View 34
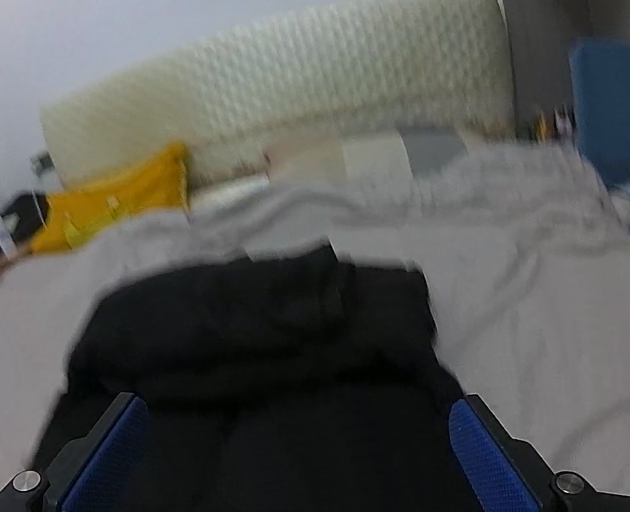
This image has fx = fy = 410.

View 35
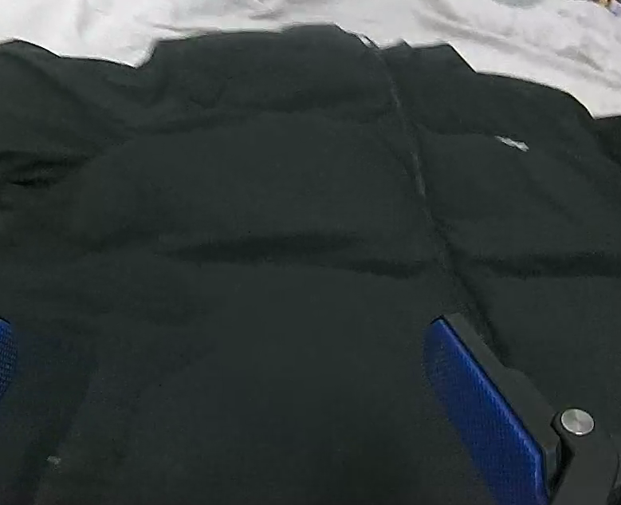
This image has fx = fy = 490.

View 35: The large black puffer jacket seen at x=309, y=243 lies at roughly 0.292m from the camera.
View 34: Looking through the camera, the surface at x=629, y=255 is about 0.555m away.
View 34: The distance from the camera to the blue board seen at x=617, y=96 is 0.792m.
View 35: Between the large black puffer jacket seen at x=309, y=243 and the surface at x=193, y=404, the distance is 0.123m.
